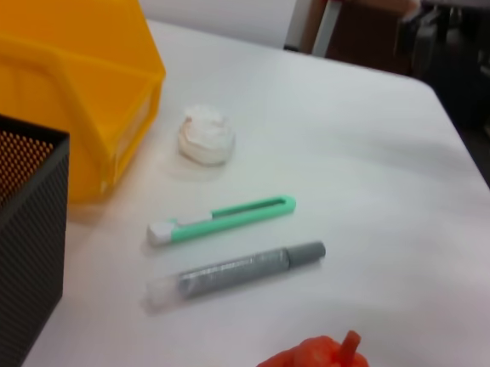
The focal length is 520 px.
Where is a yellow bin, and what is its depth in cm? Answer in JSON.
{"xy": [48, 70], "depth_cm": 29.6}
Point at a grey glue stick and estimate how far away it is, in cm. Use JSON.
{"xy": [236, 272], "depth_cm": 32.9}
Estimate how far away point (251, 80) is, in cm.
61.0
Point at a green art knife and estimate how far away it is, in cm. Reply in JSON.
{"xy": [222, 220], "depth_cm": 37.6}
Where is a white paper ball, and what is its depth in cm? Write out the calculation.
Location: (206, 136)
Edges: (179, 128), (234, 143)
Apparent size = √((234 − 179)² + (143 − 128)²) = 57 px
True size ≈ 5.0 cm
Distance from the camera = focal length × true size ÷ apparent size = 520 × 5.0 ÷ 57 = 45.6 cm
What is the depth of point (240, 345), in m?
0.299
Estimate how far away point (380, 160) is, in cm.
51.0
